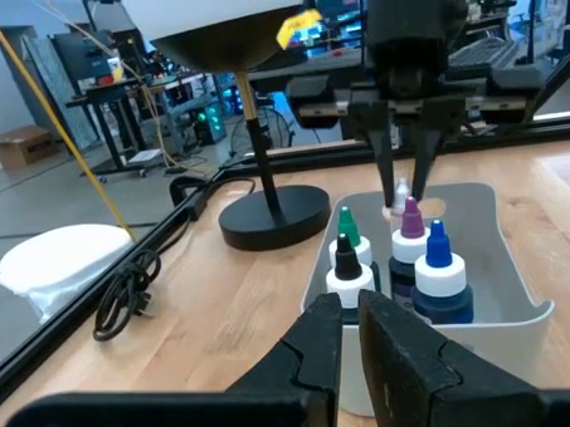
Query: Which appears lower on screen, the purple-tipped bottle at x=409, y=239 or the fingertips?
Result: In the shot, the fingertips appear lower than the purple-tipped bottle at x=409, y=239.
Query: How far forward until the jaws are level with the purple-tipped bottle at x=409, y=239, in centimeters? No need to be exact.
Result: Approx. 14 cm.
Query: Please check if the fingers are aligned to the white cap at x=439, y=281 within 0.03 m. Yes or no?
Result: no
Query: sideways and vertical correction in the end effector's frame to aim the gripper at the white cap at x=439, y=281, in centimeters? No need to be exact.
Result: Aligning the claw with the white cap at x=439, y=281 in the gripper frame takes 6 cm to the right and 5 cm down.
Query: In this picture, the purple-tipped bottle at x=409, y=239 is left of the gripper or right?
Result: That's right.
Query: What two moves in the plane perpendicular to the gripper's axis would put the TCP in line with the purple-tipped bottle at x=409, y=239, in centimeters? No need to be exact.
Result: Go 5 cm to the right and 4 cm down.
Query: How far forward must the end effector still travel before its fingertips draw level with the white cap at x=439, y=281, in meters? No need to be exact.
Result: The white cap at x=439, y=281 is 0.10 m ahead.
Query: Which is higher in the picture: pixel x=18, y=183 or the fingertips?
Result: Pixel x=18, y=183 is higher in the picture.
